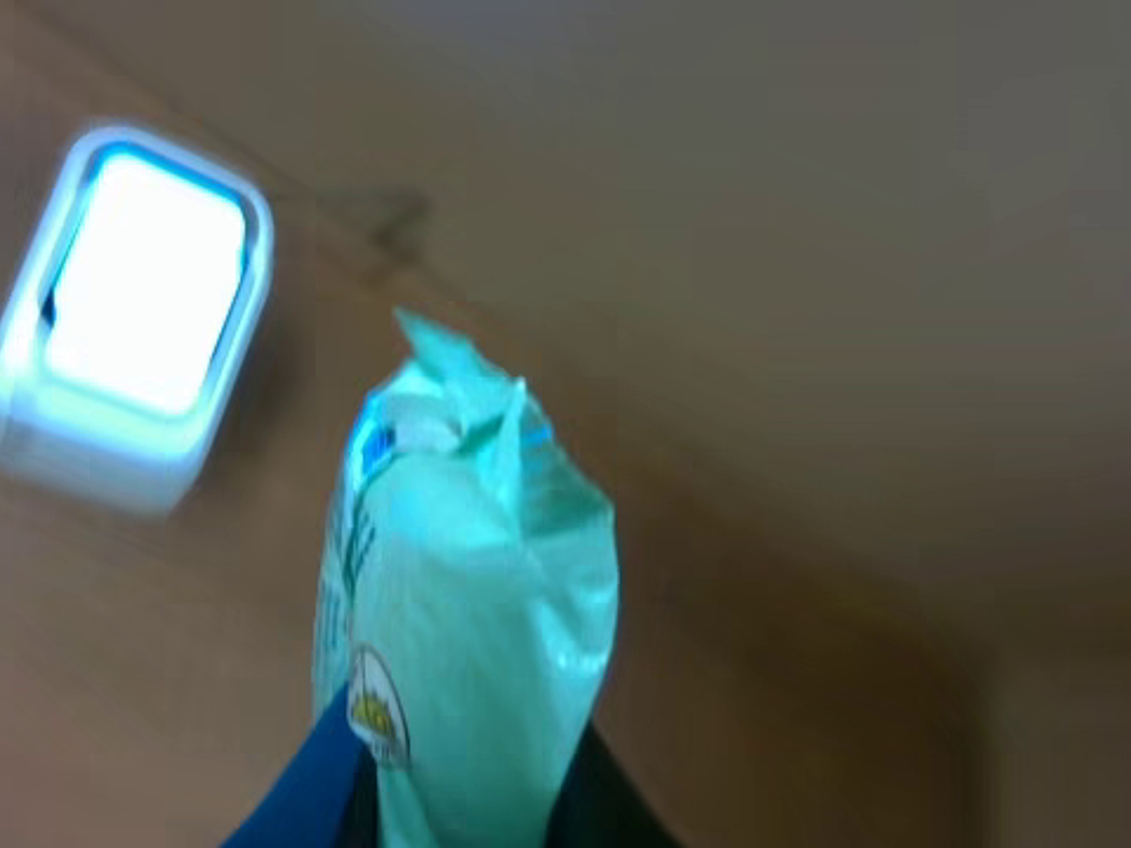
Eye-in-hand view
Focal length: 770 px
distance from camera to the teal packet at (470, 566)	6.9 cm
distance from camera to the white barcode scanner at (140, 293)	31.2 cm
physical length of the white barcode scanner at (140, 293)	16.2 cm
